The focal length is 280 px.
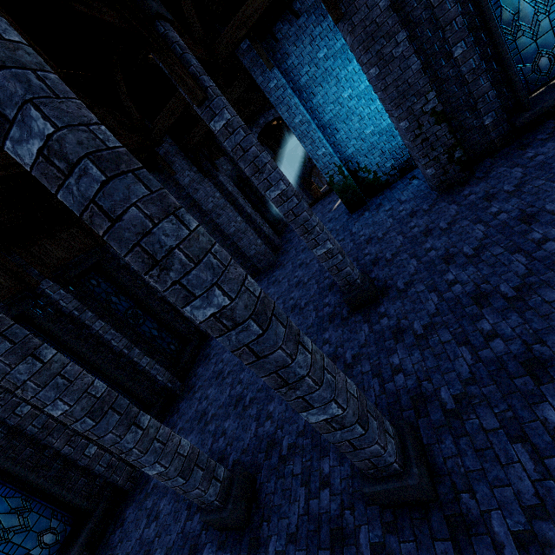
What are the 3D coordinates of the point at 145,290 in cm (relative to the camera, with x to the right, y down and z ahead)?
(-549, 54, 1156)

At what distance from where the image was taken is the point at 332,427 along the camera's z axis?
2917 millimetres

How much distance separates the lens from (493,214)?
6.13 m

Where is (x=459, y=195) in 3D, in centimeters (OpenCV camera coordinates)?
(498, -224, 762)

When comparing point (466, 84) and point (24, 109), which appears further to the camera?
point (466, 84)

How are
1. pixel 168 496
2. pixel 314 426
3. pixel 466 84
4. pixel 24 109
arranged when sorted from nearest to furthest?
1. pixel 24 109
2. pixel 314 426
3. pixel 168 496
4. pixel 466 84

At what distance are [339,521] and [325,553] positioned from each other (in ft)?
1.24

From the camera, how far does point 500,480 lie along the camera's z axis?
9.79 feet

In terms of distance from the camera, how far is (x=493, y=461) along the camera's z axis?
3133 mm

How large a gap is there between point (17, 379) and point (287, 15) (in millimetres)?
12281

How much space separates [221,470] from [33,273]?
8142mm

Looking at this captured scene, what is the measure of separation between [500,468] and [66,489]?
357 inches

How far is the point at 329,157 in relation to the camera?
1119 centimetres

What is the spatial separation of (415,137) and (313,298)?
537cm

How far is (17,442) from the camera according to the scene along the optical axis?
660 cm

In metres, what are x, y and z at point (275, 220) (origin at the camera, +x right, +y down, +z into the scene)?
(-0.11, -3.71, 17.99)

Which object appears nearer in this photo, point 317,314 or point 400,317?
point 400,317

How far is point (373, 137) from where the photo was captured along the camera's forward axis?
427 inches

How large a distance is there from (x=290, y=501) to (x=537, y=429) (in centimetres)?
349

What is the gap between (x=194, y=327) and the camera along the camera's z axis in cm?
1246

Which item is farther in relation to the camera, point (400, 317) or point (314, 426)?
point (400, 317)

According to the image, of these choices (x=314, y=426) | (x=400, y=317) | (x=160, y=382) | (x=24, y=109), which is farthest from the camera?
(x=160, y=382)

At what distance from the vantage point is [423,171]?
8.56m
